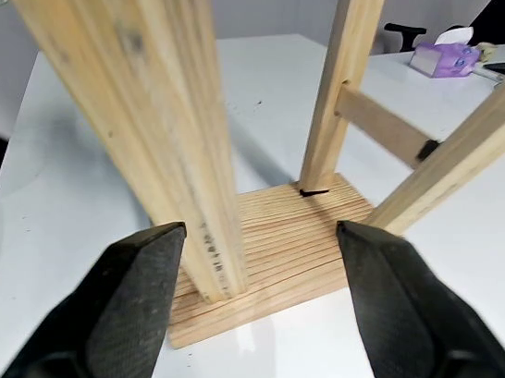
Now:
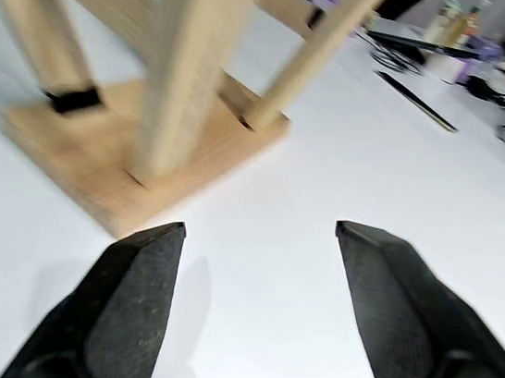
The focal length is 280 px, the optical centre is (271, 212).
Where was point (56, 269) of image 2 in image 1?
[271, 341]
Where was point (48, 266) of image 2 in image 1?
[266, 339]
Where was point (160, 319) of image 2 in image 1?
on the gripper
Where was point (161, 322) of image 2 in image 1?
on the gripper
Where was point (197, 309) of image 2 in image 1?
out of view
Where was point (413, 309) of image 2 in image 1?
on the gripper
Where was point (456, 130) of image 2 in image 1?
out of view
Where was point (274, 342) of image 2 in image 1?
out of view
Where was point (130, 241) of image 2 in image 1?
on the gripper
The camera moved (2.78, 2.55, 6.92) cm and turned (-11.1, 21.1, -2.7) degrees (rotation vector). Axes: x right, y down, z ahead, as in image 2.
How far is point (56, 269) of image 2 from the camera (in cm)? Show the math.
Match in image 1: (271, 341)
Lens distortion: small
Without the rotation = (271, 341) rotated by (11.1, -21.1, 2.7) degrees = (161, 284)
Disparity in x = 161 - 56 = 105 px
Pixels from centre = 161 - 271 = -110 px
Depth = (focal length * move right - pixels from centre * move ahead) / disparity = (280 * 2.78 - (-110) * 6.92) / 105 = (778.4 - (-761.2)) / 105 = 1539.6 / 105 = 14.7 cm
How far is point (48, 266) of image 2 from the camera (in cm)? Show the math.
Match in image 1: (266, 339)
Lens distortion: small
Without the rotation = (266, 339) rotated by (11.1, -21.1, 2.7) degrees = (156, 282)
Disparity in x = 156 - 48 = 108 px
Pixels from centre = 156 - 271 = -115 px
Depth = (focal length * move right - pixels from centre * move ahead) / disparity = (280 * 2.78 - (-115) * 6.92) / 108 = (778.4 - (-795.8)) / 108 = 1574.2 / 108 = 14.6 cm
